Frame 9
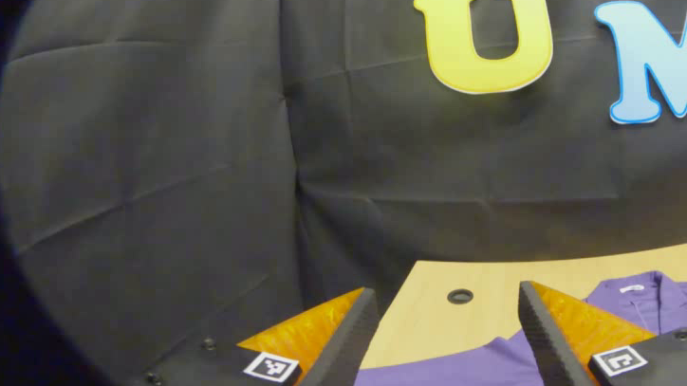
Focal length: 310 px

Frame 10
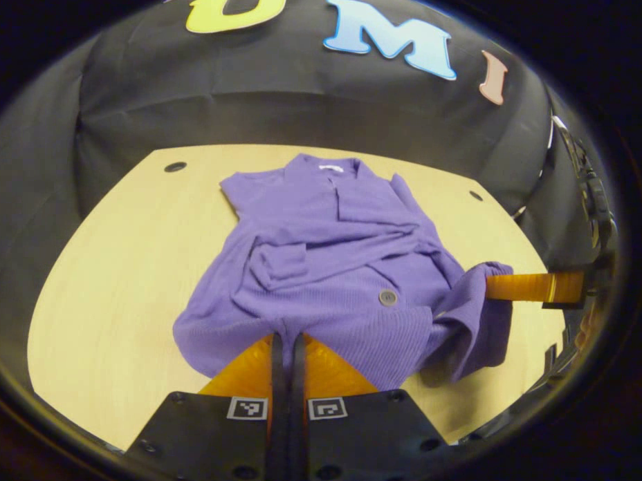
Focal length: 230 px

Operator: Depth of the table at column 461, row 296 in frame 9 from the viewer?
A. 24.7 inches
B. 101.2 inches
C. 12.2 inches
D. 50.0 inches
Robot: A.
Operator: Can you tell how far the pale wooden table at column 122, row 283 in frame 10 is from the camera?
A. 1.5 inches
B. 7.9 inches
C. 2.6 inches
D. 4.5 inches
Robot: B.
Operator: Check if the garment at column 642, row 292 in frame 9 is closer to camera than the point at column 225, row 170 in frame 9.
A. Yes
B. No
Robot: A.
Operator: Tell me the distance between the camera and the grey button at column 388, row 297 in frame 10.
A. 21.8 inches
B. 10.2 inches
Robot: B.
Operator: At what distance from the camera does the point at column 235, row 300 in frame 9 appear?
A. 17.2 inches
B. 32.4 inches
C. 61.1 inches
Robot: B.
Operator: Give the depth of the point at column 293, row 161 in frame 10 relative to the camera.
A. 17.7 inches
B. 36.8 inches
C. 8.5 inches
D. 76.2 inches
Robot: A.
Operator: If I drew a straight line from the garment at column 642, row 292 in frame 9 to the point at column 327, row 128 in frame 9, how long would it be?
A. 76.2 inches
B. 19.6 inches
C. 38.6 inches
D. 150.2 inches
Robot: C.
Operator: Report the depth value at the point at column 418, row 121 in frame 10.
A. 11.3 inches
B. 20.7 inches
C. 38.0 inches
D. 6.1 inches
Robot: B.
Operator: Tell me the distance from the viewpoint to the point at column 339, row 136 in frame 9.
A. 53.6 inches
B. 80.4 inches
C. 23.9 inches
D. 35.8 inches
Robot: D.
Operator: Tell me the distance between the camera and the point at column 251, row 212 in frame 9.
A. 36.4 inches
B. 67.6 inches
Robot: A.
